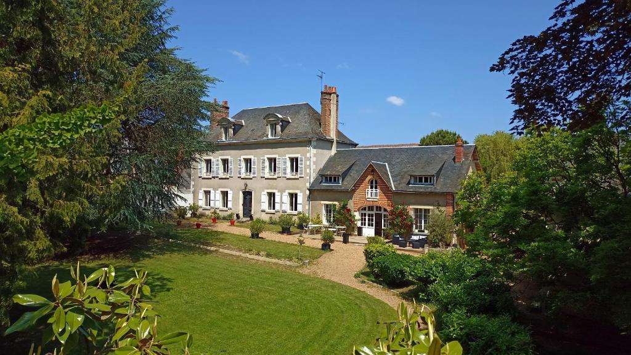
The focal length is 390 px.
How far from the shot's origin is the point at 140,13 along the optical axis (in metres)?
13.0

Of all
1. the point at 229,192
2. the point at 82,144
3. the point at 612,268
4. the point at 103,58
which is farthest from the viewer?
the point at 229,192

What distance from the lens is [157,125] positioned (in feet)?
57.3

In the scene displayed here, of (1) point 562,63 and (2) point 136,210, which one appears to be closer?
(1) point 562,63

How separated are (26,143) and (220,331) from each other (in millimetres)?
7535

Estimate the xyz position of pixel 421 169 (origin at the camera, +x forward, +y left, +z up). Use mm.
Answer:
(23500, -6296, 477)

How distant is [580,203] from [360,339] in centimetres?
561

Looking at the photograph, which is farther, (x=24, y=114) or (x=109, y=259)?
(x=109, y=259)

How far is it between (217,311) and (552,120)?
9.18 metres

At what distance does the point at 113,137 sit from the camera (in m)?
10.7

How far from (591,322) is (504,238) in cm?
289

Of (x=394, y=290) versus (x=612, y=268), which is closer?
(x=612, y=268)

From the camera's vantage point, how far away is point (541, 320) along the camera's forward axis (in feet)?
33.2

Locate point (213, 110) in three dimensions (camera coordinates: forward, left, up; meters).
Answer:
(20.27, 5.24, 3.45)

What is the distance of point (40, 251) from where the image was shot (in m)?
8.30

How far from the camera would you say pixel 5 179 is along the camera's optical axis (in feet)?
15.2

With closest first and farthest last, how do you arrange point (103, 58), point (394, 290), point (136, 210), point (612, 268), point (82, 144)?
point (612, 268) < point (82, 144) < point (103, 58) < point (394, 290) < point (136, 210)

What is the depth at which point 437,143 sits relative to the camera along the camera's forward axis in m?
45.6

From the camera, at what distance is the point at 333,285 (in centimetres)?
1409

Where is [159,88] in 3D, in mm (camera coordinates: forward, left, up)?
(16828, 6638, 3812)

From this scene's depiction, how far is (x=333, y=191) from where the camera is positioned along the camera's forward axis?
26.5 m

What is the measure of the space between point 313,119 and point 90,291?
28.1 m

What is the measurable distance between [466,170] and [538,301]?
45.0 ft
